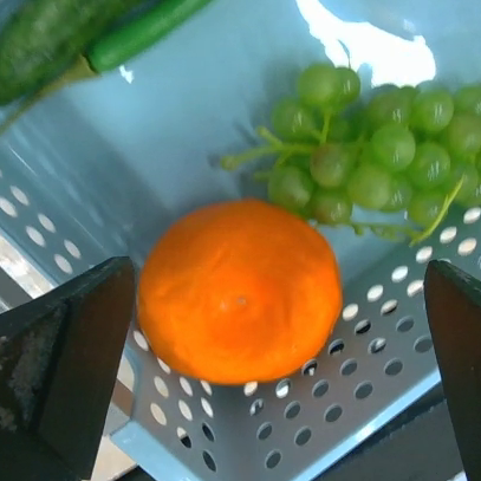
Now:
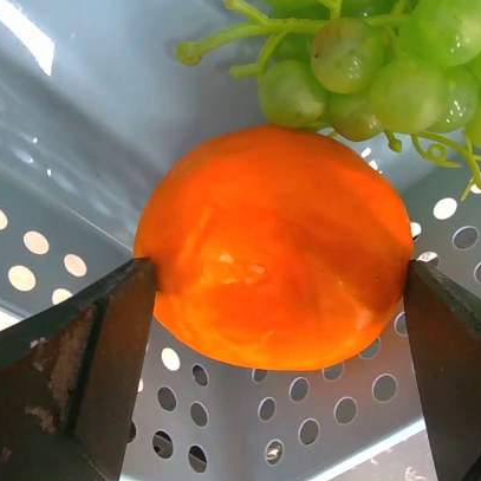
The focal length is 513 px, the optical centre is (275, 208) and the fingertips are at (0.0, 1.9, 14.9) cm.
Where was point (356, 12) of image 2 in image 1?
[336, 140]
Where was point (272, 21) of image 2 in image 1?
[284, 144]
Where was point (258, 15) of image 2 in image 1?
[275, 140]
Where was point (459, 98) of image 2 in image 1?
[400, 190]
